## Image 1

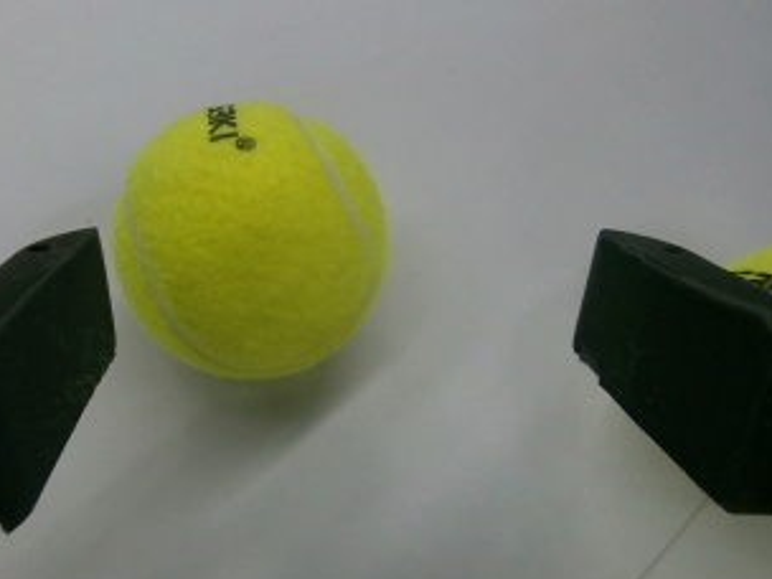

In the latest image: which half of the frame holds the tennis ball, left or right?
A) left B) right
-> A) left
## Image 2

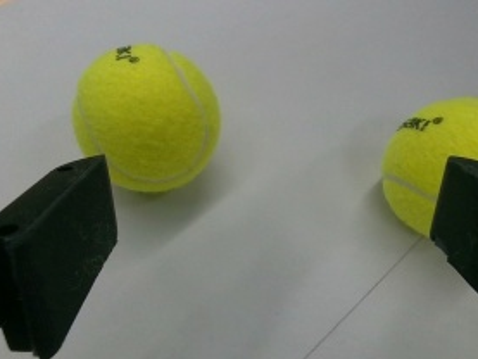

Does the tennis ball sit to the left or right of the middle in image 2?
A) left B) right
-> A) left
